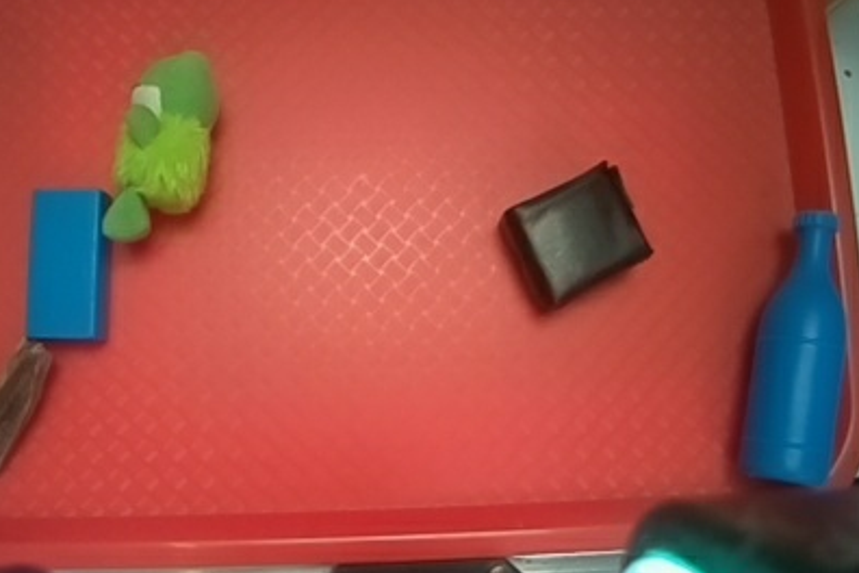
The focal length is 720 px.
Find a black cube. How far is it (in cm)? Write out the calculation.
Position in the image: (578, 233)
Opposite edges: (518, 266), (632, 209)
Size in the image = sqrt((632 - 518)^2 + (266 - 209)^2) = 127 px
Physical size: about 5.1 cm
Depth = focal length * physical size / size in the image = 720 * 5.1 / 127 = 28.9 cm
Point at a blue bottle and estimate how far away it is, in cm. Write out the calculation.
Position in the image: (797, 354)
Opposite edges: (756, 341), (847, 352)
Size in the image = sqrt((847 - 756)^2 + (352 - 341)^2) = 92 px
Physical size: about 3.5 cm
Depth = focal length * physical size / size in the image = 720 * 3.5 / 92 = 27.4 cm
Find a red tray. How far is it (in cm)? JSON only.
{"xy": [359, 511], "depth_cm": 29.4}
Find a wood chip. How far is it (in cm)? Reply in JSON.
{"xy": [5, 415], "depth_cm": 28.3}
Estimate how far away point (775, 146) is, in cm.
30.9
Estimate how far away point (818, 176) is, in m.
0.302
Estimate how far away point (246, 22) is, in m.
0.311
